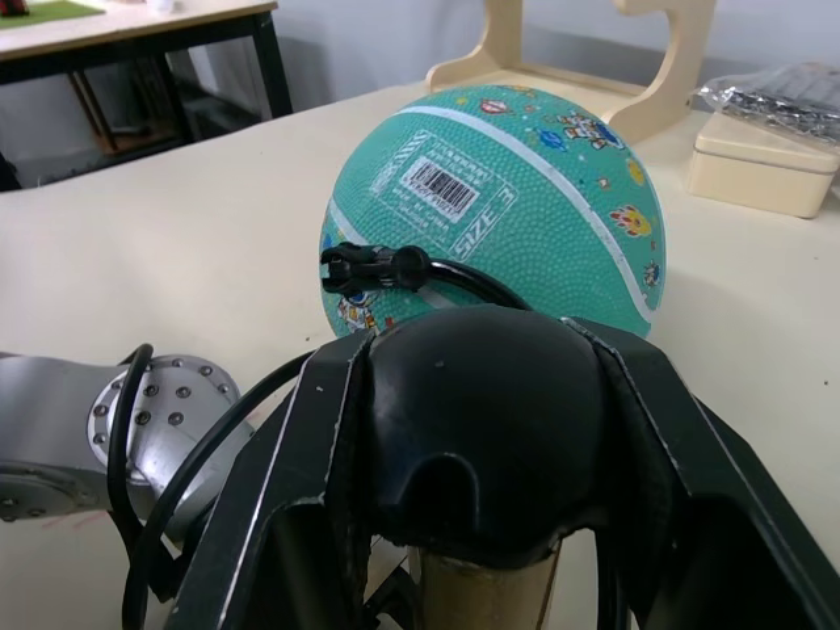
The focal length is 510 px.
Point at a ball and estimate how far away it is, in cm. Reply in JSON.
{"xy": [505, 180], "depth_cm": 21.2}
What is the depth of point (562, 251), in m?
0.21
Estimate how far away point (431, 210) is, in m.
0.22
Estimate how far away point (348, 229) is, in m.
0.23
